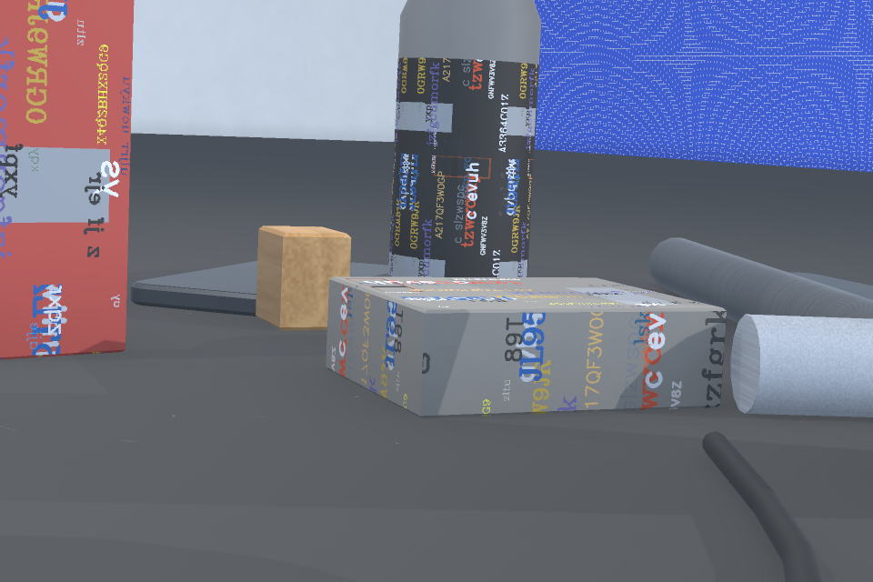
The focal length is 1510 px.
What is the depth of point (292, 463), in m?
0.326
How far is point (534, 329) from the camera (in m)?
0.390
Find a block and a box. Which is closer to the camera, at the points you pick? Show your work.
Block: at (298, 275), depth ≈ 52.0 cm
Box: at (523, 345), depth ≈ 38.9 cm
Comparison: 38.9 < 52.0
Closer: box
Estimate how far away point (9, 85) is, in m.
0.428
